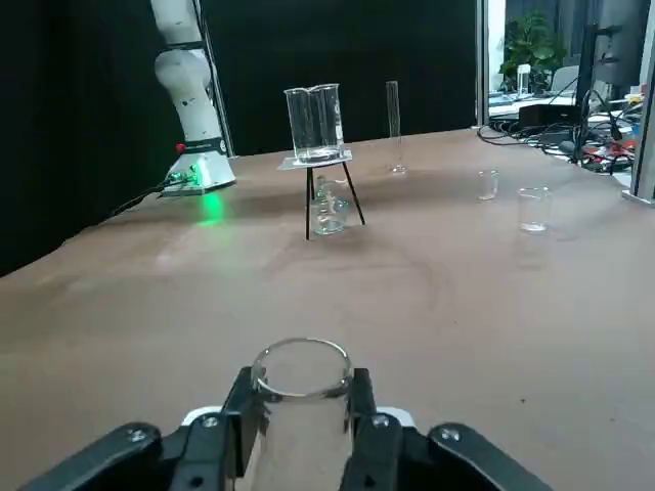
> From where the camera is, is the point at column 63, row 198 the more distant one compared to the point at column 202, row 103? True or false?
False.
> please estimate depth for the point at column 353, row 21
Give it in millimeters.
1621 mm.
> Say which is nearer to the lens: the point at column 185, row 207 or the point at column 34, row 240.
The point at column 34, row 240.
> The point at column 604, row 142 is how far from the camera in millimeters?
1059 mm.
> What's the distance to the point at column 314, row 117 from the camera position in millimeters?
643 mm.
> What's the spatial distance between the point at column 604, row 142 and the point at column 63, row 198 in millimeters?
1384 mm.
